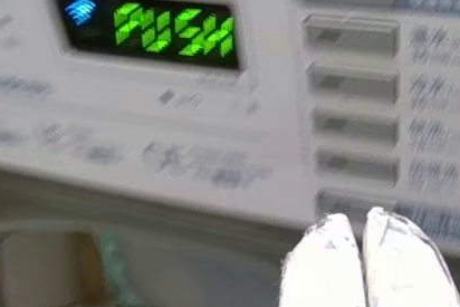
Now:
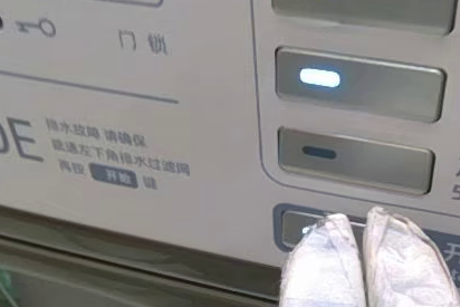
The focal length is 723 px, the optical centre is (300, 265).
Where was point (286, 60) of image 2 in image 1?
[318, 115]
